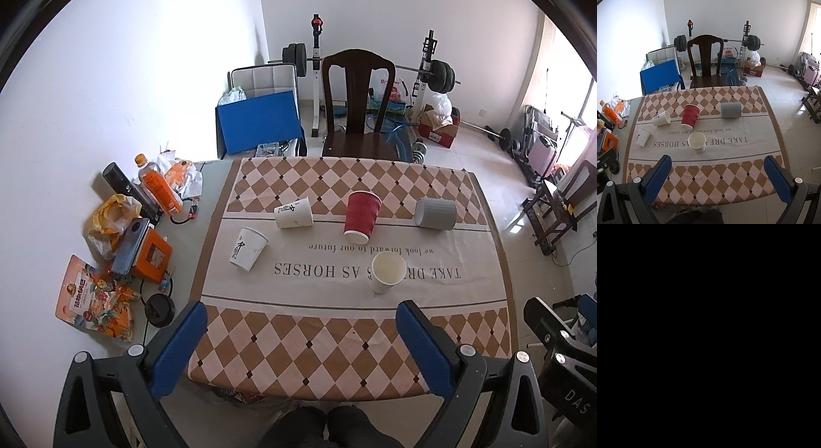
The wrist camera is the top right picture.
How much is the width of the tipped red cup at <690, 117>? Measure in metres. Looks like 0.076 metres.
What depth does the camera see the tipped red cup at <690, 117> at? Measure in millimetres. I'd say 547 millimetres.
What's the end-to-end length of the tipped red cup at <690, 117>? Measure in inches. Probably 5.1 inches.
